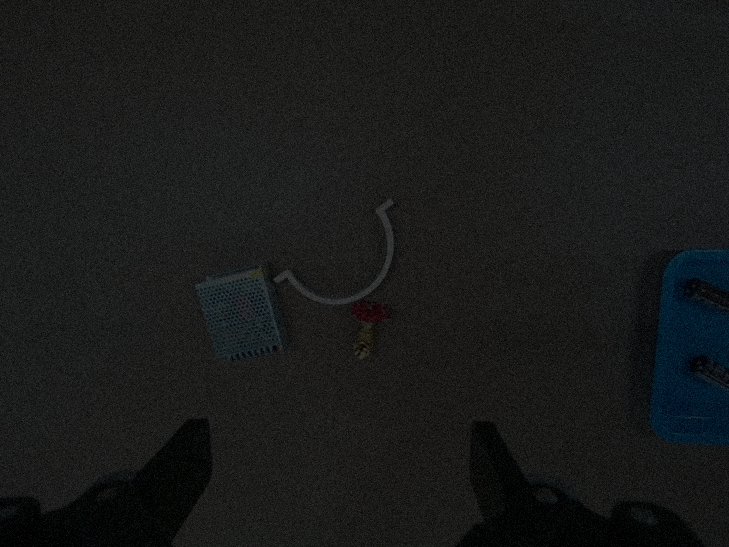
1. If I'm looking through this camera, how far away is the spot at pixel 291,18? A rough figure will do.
591 millimetres
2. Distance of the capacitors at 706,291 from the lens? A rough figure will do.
569 millimetres
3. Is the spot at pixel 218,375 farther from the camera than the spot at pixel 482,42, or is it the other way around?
The spot at pixel 218,375
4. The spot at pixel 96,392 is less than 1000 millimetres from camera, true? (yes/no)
Yes
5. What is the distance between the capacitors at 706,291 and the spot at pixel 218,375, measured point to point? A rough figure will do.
689 millimetres
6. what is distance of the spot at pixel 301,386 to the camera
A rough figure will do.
661 millimetres
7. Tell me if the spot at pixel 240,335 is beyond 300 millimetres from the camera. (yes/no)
Yes
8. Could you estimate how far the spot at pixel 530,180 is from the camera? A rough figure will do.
595 millimetres
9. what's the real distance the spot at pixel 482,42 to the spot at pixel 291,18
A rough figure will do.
258 millimetres
